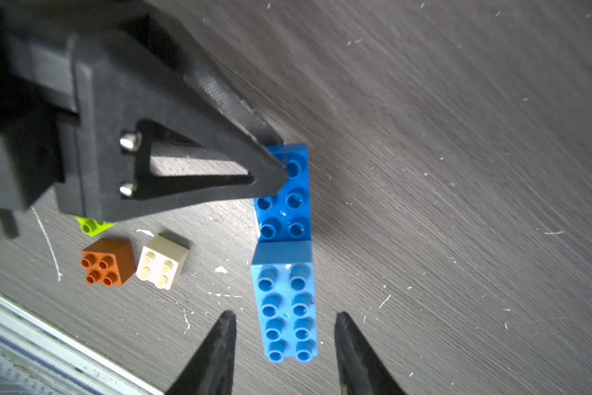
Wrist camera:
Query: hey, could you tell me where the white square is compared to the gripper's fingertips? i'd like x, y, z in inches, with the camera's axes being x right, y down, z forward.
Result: -4.6, -0.1, 3.8
